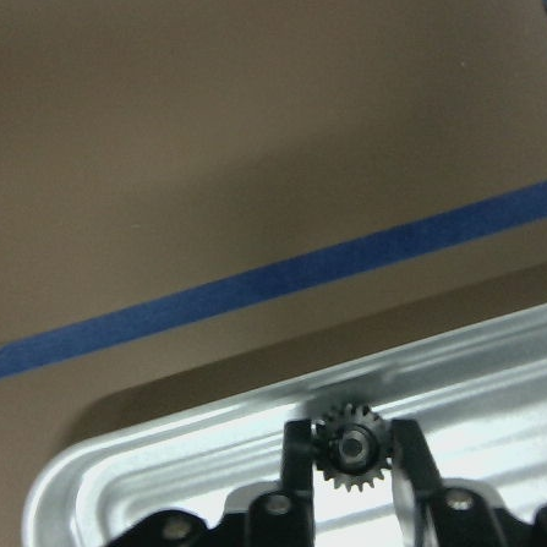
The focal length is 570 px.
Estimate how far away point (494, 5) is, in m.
0.16
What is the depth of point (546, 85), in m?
0.16
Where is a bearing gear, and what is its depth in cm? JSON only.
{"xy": [351, 436], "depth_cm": 14.5}
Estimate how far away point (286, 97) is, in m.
0.17
